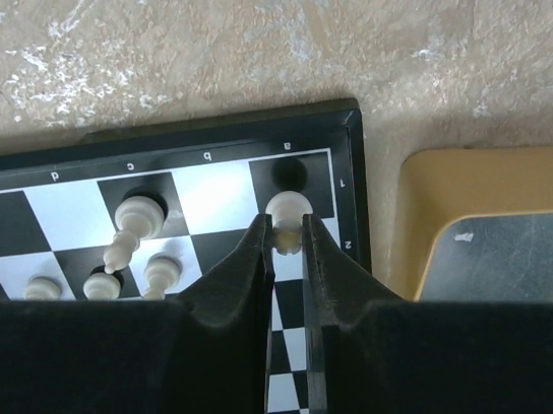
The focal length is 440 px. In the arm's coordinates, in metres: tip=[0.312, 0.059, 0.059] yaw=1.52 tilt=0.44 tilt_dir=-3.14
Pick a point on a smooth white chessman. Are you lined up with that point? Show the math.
Smooth white chessman: pixel (139, 215)
Spot straight below the gripper: (291, 179)
Error right in the picture ≈ -0.061 m
Error up in the picture ≈ -0.012 m
Picture right, in the arm's axes = (cos(yaw), sin(yaw)) = (cos(1.52), sin(1.52)) = (0.051, 0.999)
Picture up, in the arm's axes = (-sin(yaw), cos(yaw)) = (-0.999, 0.051)
Move = error right · picture right + error up · picture up = -0.061 · (0.051, 0.999) + (-0.012) · (-0.999, 0.051) = (0.009, -0.062) m
New position = tip + move = (0.312, 0.059) + (0.009, -0.062) = (0.321, -0.003) m
Distance to move = √(0.009² + (-0.062)²) = 0.063 m
Lined up (within 0.02 m)? 0.063 ≥ 0.02, so no
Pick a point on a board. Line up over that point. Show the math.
Board: pixel (25, 205)
Spot straight below the gripper: (291, 179)
Error right in the picture ≈ -0.112 m
Error up in the picture ≈ -0.012 m
Picture right, in the arm's axes = (cos(yaw), sin(yaw)) = (cos(1.52), sin(1.52)) = (0.051, 0.999)
Picture up, in the arm's axes = (-sin(yaw), cos(yaw)) = (-0.999, 0.051)
Move = error right · picture right + error up · picture up = -0.112 · (0.051, 0.999) + (-0.012) · (-0.999, 0.051) = (0.006, -0.113) m
New position = tip + move = (0.312, 0.059) + (0.006, -0.113) = (0.318, -0.054) m
Distance to move = √(0.006² + (-0.113)²) = 0.113 m
Lined up already (within 0.02 m)? 0.113 ≥ 0.02, so no
